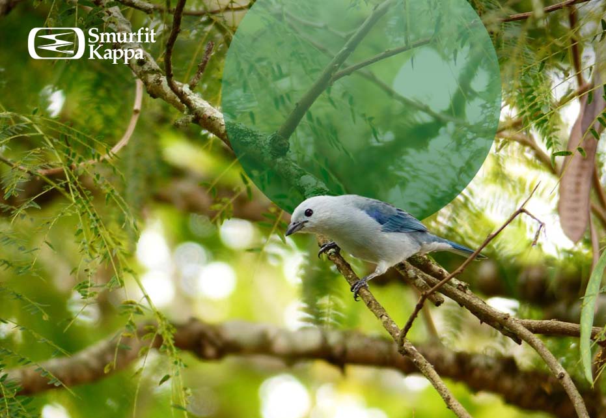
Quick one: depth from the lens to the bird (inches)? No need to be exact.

35 inches

